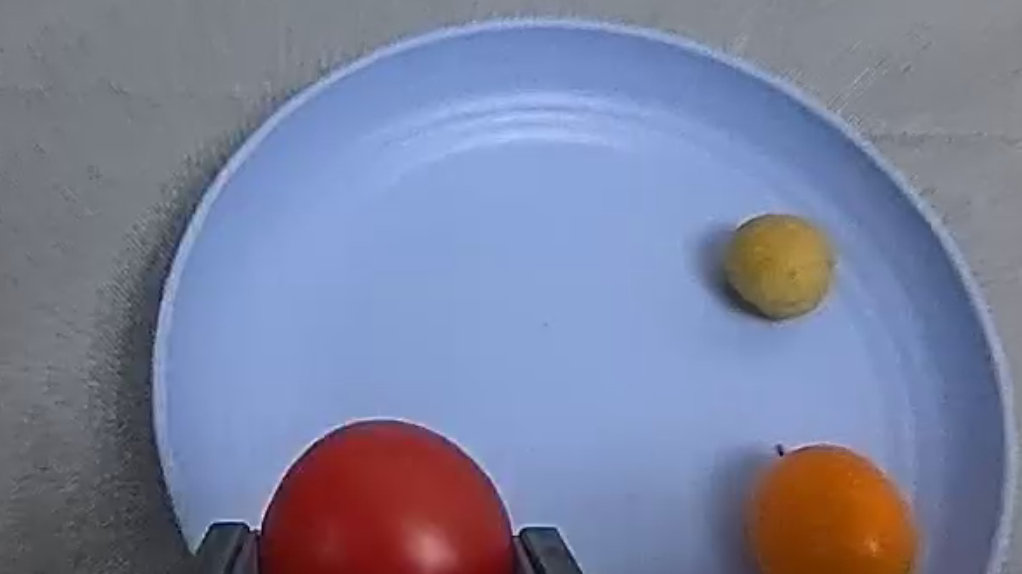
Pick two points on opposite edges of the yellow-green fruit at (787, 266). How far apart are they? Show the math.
Physical size ≈ 2.7 cm
Edge pixels: (722, 266), (832, 266)
Size in the image = 832 - 722 = 110 px
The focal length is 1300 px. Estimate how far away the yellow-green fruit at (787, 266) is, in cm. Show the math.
Depth = focal length × physical size / size in the image = 1300 × 2.7 / 110 = 31.9 cm
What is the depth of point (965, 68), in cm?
36.2
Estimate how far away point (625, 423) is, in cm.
29.2
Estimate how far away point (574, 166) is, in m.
0.32
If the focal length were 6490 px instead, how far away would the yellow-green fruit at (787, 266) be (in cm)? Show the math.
Depth = focal length × physical size / size in the image = 6490 × 2.7 / 110 = 159.3 cm
